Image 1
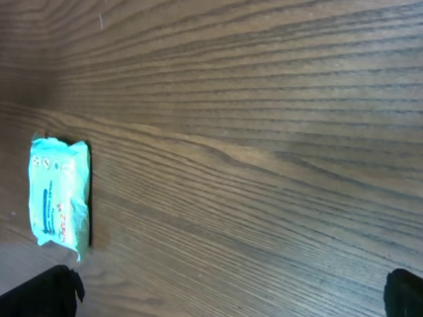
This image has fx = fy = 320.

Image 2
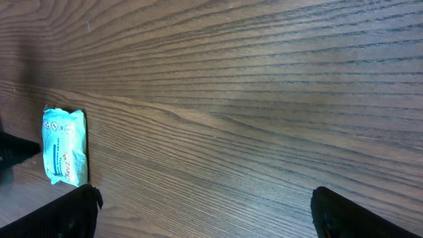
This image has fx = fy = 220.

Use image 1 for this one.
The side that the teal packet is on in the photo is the left.
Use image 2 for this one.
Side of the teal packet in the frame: left.
